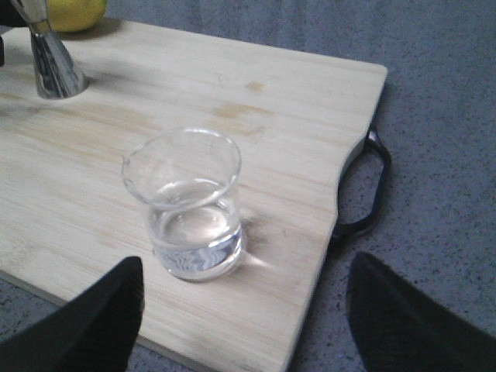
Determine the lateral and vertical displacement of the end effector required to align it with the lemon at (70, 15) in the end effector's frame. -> 164mm left, 87mm up
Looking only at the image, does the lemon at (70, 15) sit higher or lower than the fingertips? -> higher
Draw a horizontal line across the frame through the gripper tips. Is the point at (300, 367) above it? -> no
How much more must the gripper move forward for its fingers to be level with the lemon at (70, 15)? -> 290mm
